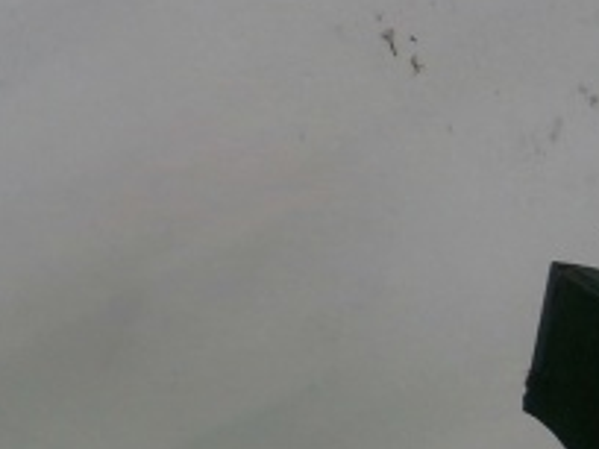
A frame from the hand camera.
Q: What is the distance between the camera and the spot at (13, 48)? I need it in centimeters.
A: approximately 17.4 cm
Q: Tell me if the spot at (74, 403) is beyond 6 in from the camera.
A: yes
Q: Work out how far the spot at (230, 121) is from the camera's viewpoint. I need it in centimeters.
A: approximately 18.7 cm
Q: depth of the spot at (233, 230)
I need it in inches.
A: approximately 7.6 in
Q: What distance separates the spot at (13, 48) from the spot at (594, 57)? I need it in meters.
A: approximately 0.167 m
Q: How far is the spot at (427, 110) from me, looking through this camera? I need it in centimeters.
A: approximately 19.6 cm
